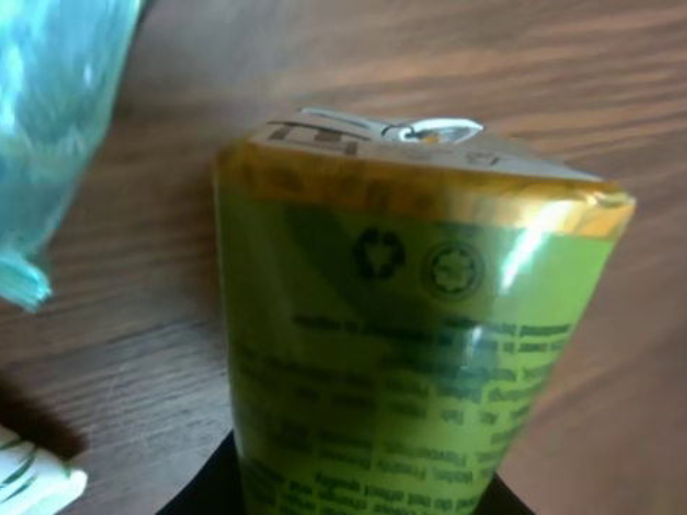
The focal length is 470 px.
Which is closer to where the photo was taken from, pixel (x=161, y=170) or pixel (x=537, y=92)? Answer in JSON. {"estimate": "pixel (x=161, y=170)"}
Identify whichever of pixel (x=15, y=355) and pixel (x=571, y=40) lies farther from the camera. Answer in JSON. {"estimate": "pixel (x=571, y=40)"}
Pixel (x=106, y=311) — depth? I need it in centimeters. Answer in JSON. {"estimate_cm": 14.9}
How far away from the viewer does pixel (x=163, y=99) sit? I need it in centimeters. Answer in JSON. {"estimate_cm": 13.7}
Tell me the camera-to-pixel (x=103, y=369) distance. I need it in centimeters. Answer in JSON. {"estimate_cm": 15.4}
